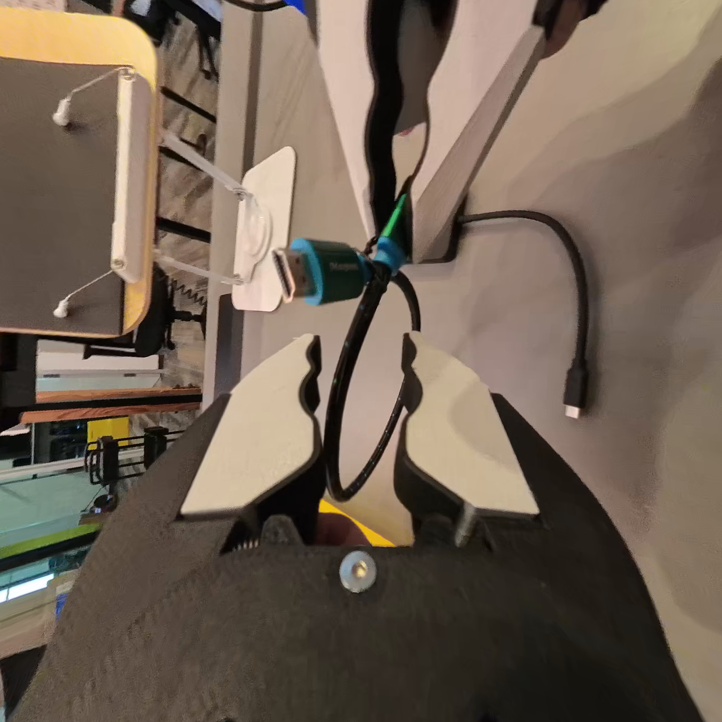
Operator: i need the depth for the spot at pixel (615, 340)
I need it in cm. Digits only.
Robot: 17.0
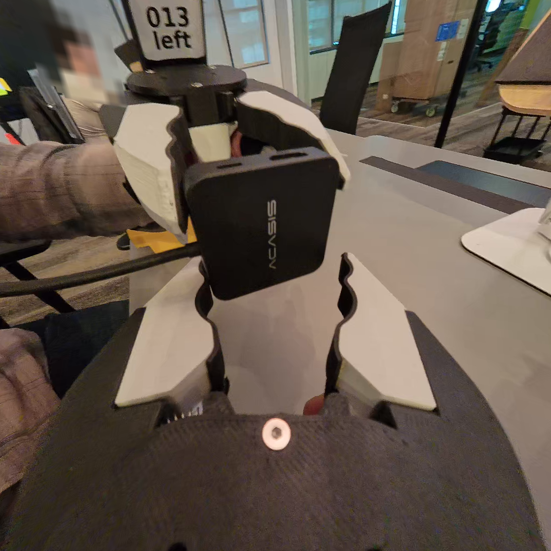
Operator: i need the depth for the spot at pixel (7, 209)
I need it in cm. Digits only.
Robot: 24.4
